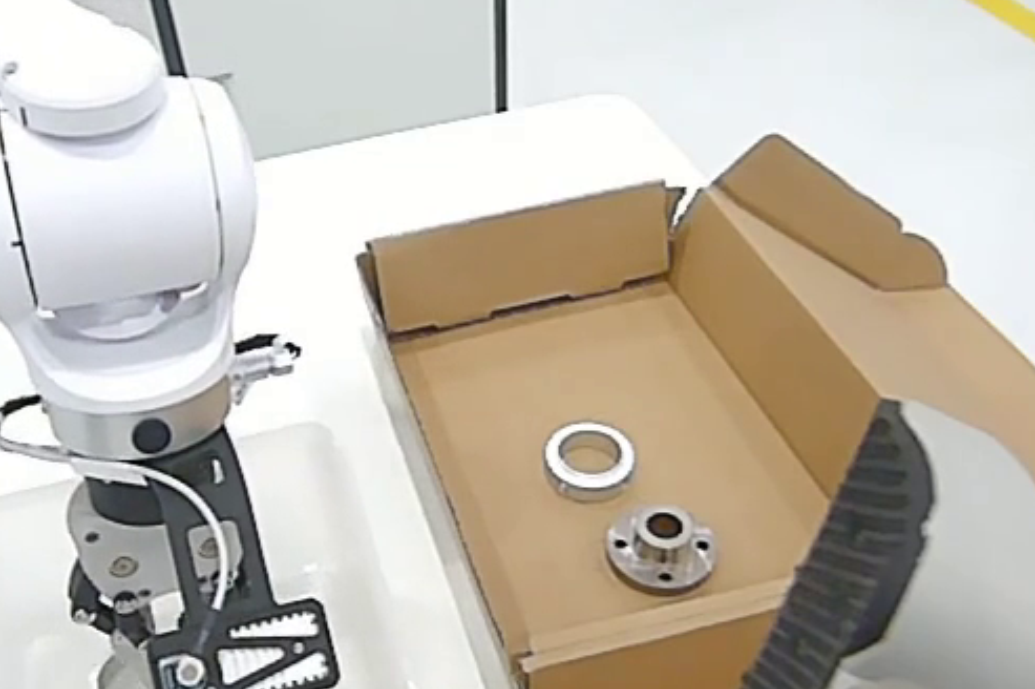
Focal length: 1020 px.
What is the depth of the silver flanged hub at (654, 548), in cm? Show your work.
Real span ~ 5.6 cm
Edge pixels: (607, 548), (714, 548)
Span in pixels = 714 - 607 = 107 px
Depth = focal length * real span / span in pixels = 1020 * 5.6 / 107 = 53.4 cm
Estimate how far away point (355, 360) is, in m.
0.667
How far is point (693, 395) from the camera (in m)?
0.617
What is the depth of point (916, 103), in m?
2.076
